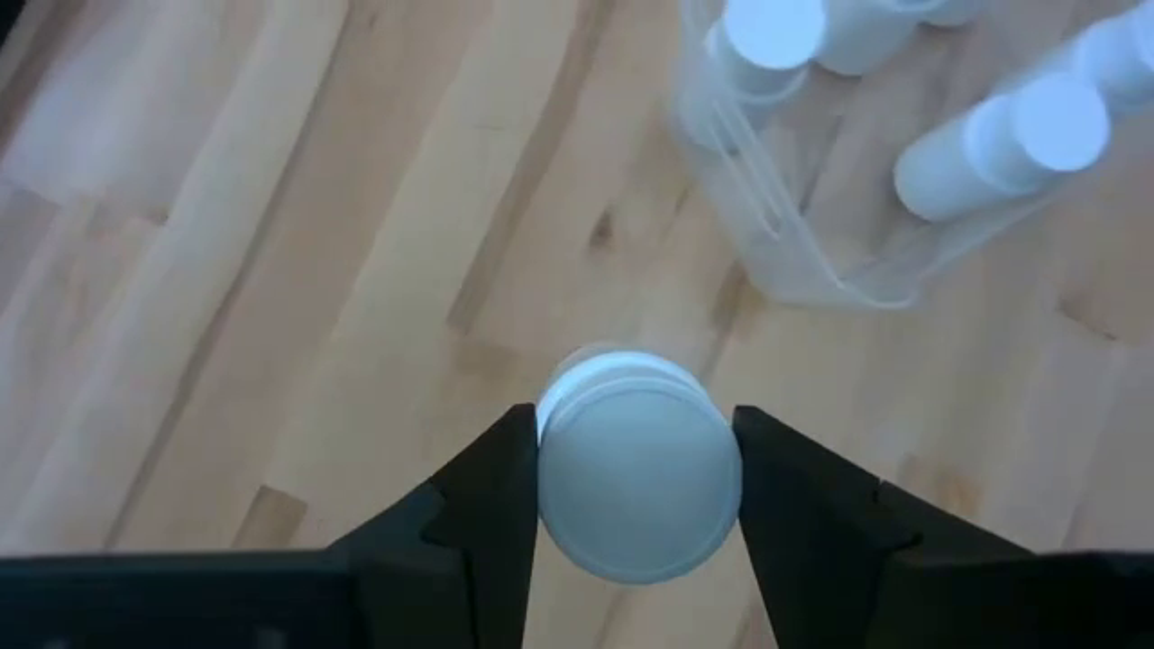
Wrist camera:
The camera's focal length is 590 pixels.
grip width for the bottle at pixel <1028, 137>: 3.9 cm
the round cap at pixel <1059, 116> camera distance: 20.7 cm
